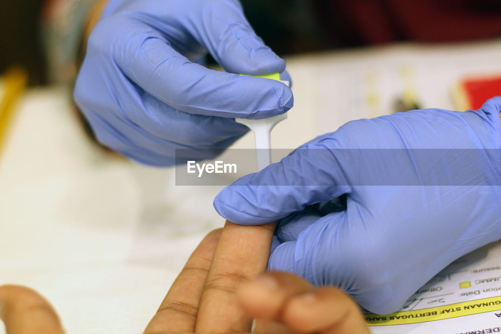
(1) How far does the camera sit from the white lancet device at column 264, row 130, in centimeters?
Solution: 18 centimeters or so.
